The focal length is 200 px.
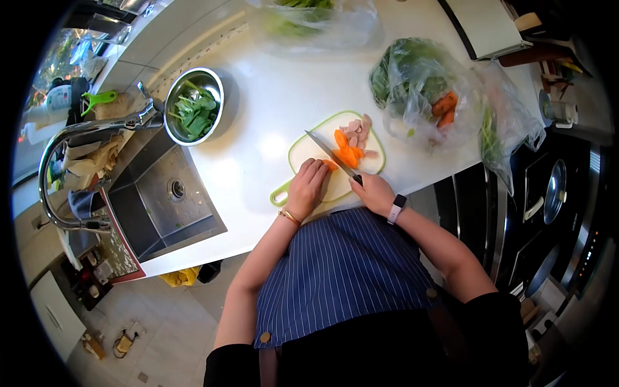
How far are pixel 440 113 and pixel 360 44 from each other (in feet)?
0.813

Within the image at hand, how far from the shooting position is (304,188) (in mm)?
393

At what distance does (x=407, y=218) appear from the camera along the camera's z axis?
36.0cm

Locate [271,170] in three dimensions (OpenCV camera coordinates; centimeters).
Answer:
(-10.8, -5.1, 46.3)

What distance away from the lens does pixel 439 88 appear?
346 mm

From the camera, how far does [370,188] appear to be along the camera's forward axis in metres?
0.400

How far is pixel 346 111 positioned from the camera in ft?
1.380

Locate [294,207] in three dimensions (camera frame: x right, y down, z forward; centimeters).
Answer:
(-4.8, 3.2, 41.5)

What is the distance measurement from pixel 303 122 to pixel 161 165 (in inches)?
26.90

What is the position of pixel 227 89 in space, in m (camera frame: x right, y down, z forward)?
(-0.225, -0.258, 0.414)

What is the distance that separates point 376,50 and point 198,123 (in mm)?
450

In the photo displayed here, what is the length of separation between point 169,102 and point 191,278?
787 mm

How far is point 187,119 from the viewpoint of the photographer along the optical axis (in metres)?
0.384

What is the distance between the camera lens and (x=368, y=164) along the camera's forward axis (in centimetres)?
45.5

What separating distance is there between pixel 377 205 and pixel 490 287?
0.272 m

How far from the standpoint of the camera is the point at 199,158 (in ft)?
1.535

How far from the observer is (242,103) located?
42.0cm

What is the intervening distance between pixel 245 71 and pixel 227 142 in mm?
183
